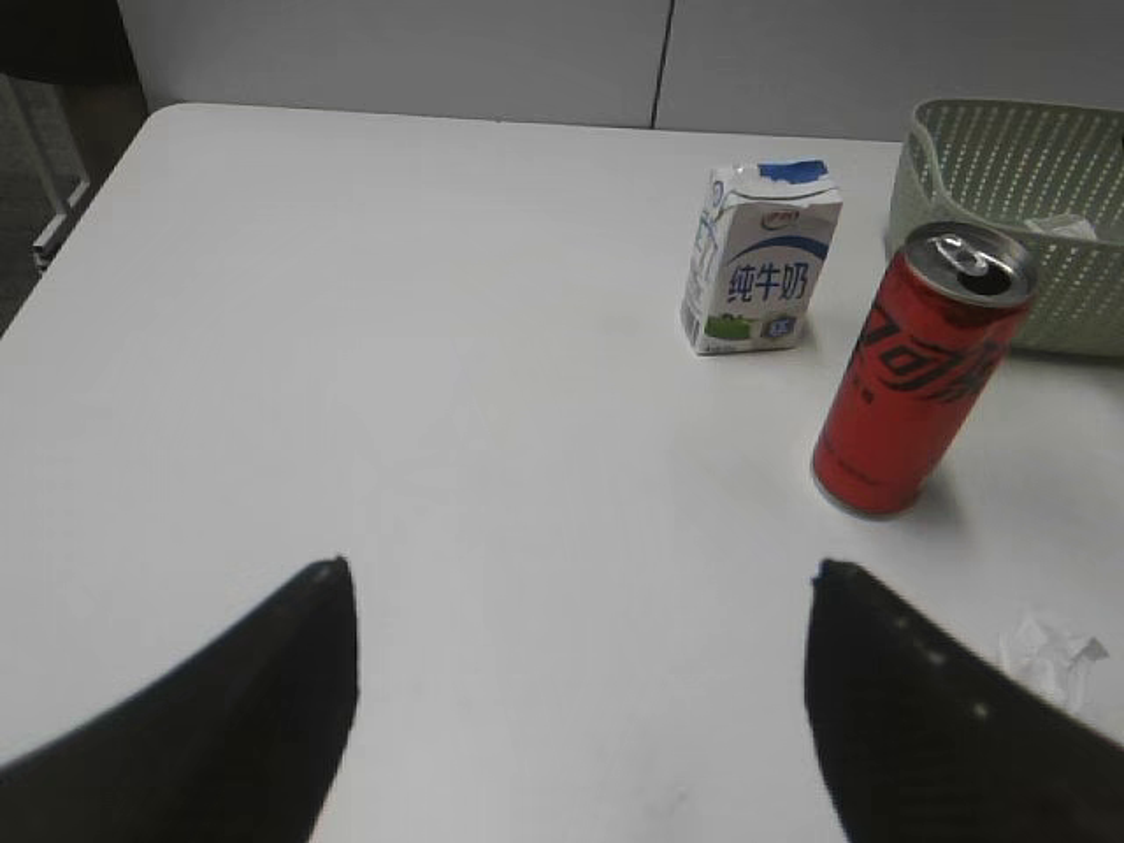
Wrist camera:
Q: For a two-finger grasp, how wide is the carton at (759, 262)? Answer in cm.
A: 6.8 cm
Q: For this image, determine the depth of the can at (914, 396). Answer in cm.
A: 36.7 cm
Q: Length of the carton at (759, 262) (longest side)? Answer in cm.
A: 10.7 cm
Q: So how far is the carton at (759, 262) from the can at (914, 396)? Answer in cm.
A: 12.3 cm
